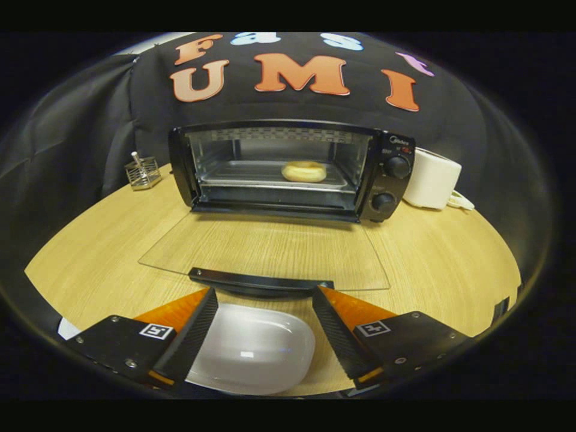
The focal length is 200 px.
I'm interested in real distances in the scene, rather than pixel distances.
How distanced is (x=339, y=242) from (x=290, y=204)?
118 millimetres

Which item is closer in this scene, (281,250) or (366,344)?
(366,344)

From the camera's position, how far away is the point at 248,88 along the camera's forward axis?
0.658m

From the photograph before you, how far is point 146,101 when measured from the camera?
652mm

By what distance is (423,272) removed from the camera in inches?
10.31

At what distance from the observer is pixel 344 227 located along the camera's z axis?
1.212 feet

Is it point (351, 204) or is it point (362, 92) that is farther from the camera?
point (362, 92)

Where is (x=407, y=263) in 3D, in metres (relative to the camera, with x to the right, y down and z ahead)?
(0.208, 0.088, 0.284)

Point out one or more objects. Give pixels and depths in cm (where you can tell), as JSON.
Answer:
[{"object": "glass door", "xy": [264, 249]}, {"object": "counter", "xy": [102, 264], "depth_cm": 22.7}, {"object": "food", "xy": [303, 171], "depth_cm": 34.5}, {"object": "door handle", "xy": [260, 282], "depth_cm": 20.2}]

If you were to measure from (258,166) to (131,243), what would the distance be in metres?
0.342

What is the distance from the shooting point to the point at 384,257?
29.6 cm

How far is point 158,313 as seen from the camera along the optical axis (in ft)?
0.286

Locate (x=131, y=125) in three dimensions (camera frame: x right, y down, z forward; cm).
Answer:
(-85.7, -61.3, 72.5)

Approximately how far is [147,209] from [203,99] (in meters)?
0.663

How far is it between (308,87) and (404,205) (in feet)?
2.082

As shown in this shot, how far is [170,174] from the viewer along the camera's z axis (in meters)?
0.647

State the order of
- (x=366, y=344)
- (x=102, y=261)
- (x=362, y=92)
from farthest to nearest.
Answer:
(x=362, y=92) → (x=102, y=261) → (x=366, y=344)

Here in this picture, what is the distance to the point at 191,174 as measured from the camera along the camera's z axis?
0.321m
